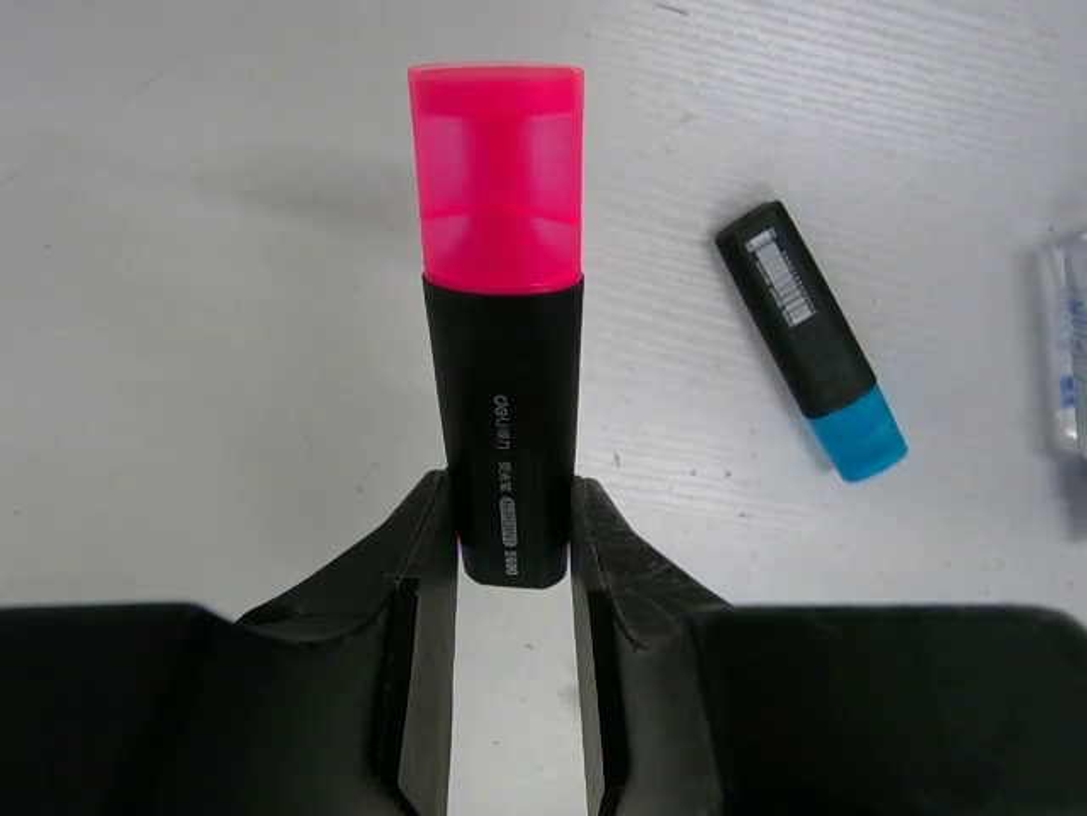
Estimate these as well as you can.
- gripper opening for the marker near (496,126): 2.6 cm
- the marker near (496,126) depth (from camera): 9.4 cm
